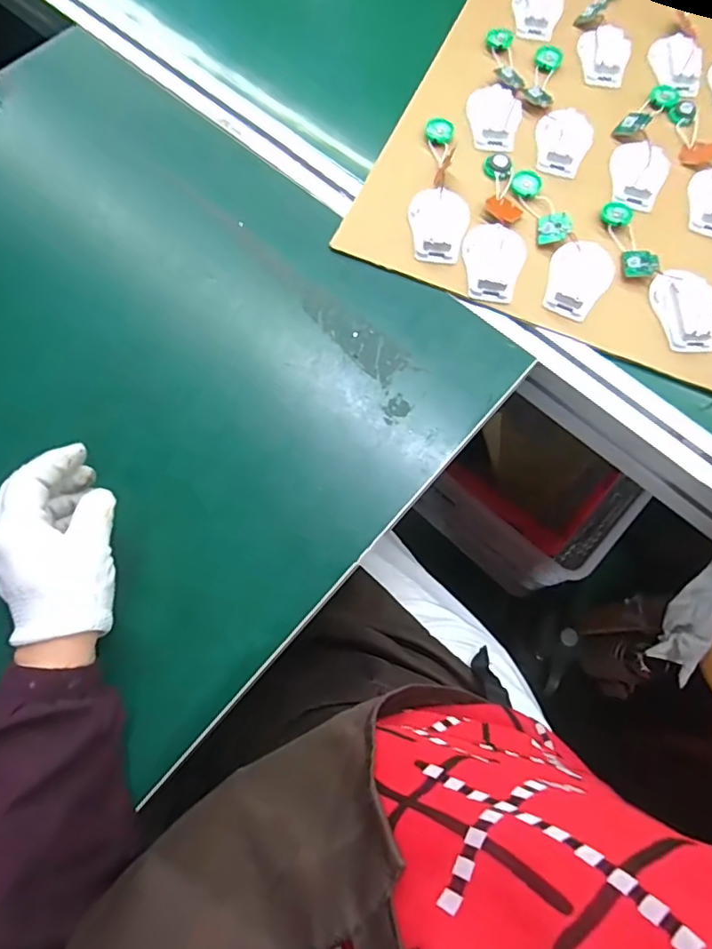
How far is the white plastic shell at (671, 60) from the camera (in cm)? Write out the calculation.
Edges: (680, 32), (680, 94)
Real size: about 6.3 cm
Size in pixels = 94 - 32 = 62 px
Focal length: about 530 px
Distance from the camera = focal length * real size / size in pixels = 530 * 6.3 / 62 = 53.9 cm
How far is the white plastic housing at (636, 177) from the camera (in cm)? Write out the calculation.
Edges: (643, 140), (643, 212)
Real size: about 6.8 cm
Size in pixels = 212 - 140 = 72 px
Distance from the camera = focal length * real size / size in pixels = 530 * 6.8 / 72 = 50.1 cm
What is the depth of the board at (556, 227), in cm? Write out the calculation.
Edges: (536, 229), (572, 229)
Real size: about 3.3 cm
Size in pixels = 572 - 536 = 36 px
Distance from the camera = focal length * real size / size in pixels = 530 * 3.3 / 36 = 48.6 cm
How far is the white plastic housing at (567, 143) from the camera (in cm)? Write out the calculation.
Edges: (564, 108), (564, 178)
Real size: about 6.6 cm
Size in pixels = 178 - 108 = 70 px
Distance from the camera = focal length * real size / size in pixels = 530 * 6.6 / 70 = 50.0 cm
